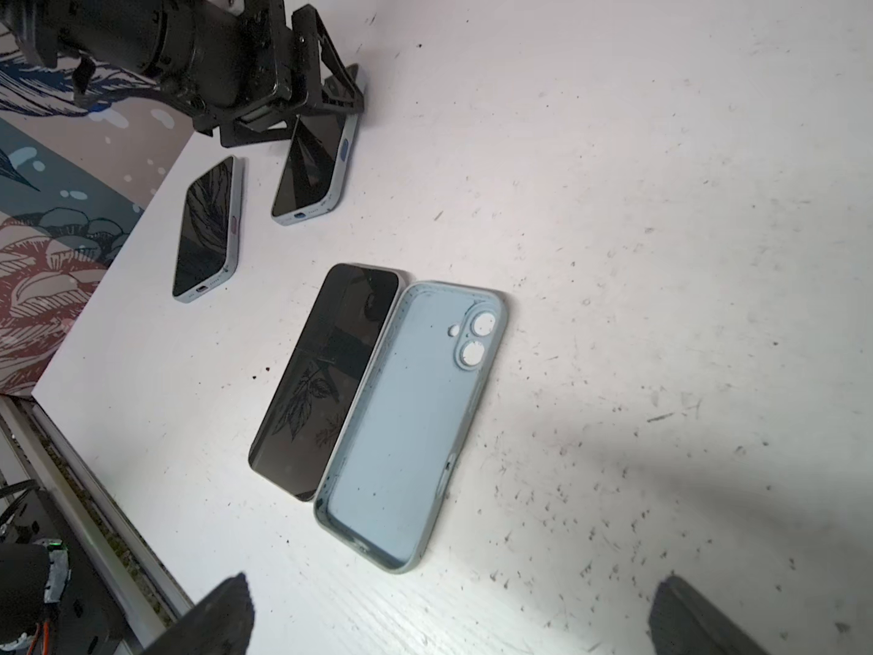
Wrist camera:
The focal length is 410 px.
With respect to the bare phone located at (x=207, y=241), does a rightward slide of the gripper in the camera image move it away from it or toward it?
away from it
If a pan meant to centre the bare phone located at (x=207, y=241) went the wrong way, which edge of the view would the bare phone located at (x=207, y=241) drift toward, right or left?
left
